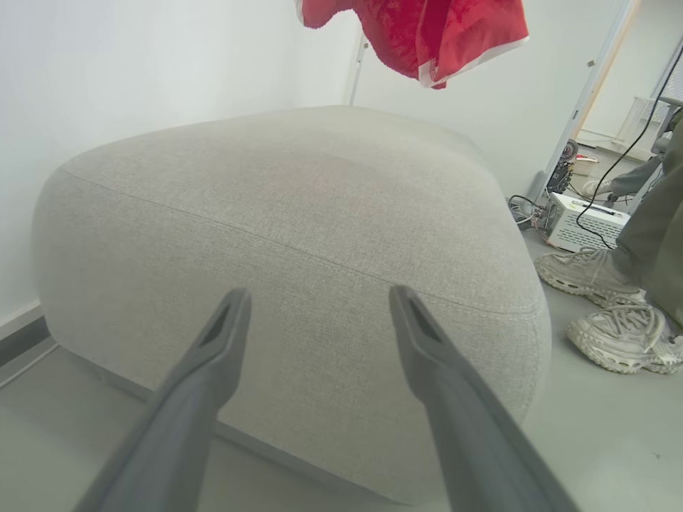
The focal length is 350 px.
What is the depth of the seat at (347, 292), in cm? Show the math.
Real size: about 52.4 cm
Edges: (37, 200), (551, 354)
Size in the image = sqrt((551 - 37)^2 + (354 - 200)^2) = 537 px
Distance = focal length * real size / size in the image = 350 * 52.4 / 537 = 34.2 cm
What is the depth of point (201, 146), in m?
0.395
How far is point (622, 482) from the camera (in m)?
0.530
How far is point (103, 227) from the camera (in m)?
0.325
